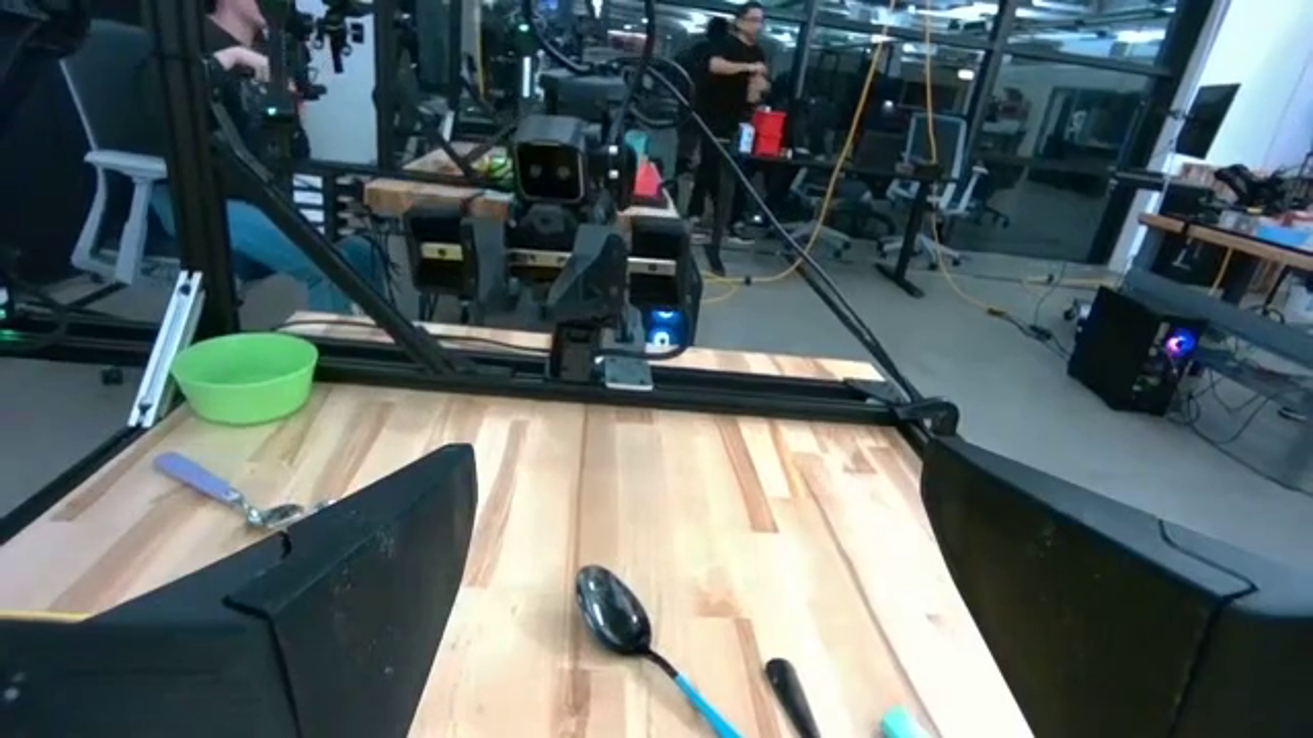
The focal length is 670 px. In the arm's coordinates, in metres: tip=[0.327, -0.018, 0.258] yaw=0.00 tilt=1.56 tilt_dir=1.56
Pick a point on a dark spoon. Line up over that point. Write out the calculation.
Dark spoon: at (782, 675)
Where the gripper would land: below the picture
Offset right in the picture ≈ 0.094 m
Offset up in the picture ≈ 0.217 m
Picture right, in the arm's axes = (cos(yaw), sin(yaw)) = (cos(0.00), sin(0.00)) = (1.000, 0.000)
Picture up, in the arm's axes = (-sin(yaw), cos(yaw)) = (0.000, 1.000)
Move = offset right × picture right + offset up × picture up = 0.094 × (1.000, 0.000) + 0.217 × (0.000, 1.000) = (0.094, 0.217) m
New position = tip + move = (0.327, -0.018) + (0.094, 0.217) = (0.421, 0.199) m
Distance to move = √(0.094² + 0.217²) = 0.236 m
Lined up before moving (within 0.02 m)? 0.236 ≥ 0.02, so no
